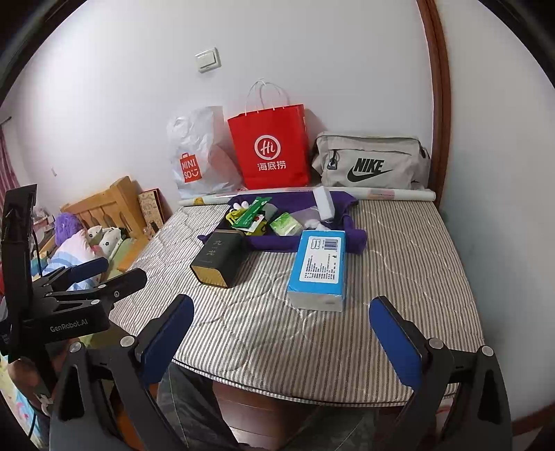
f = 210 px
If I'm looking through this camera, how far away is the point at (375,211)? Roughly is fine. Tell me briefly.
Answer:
About 56 cm from the camera.
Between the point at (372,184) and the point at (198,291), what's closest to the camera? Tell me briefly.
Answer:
The point at (198,291) is the nearer one.
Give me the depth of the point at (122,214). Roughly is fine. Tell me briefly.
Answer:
Somewhere near 103 cm.
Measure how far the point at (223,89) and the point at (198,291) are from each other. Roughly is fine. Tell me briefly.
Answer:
About 69 cm apart.
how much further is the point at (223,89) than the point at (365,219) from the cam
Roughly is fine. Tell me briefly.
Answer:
It's 9 cm farther away.
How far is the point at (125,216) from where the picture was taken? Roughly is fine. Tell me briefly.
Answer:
Roughly 100 cm.
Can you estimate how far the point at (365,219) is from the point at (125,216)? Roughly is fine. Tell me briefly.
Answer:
Somewhere around 123 cm.
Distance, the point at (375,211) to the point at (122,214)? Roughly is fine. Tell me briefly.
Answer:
It's about 132 cm.
